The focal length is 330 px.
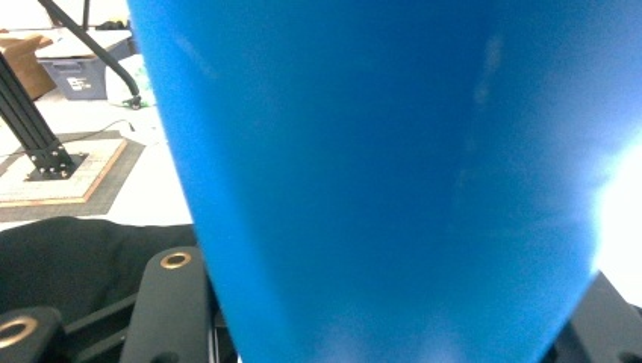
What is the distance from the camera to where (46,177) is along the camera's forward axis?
6.716 ft

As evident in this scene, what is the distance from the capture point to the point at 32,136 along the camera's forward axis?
1968 millimetres

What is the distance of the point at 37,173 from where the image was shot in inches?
82.30

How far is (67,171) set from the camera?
2071 millimetres

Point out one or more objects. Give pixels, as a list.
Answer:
- blue bottle [394,173]
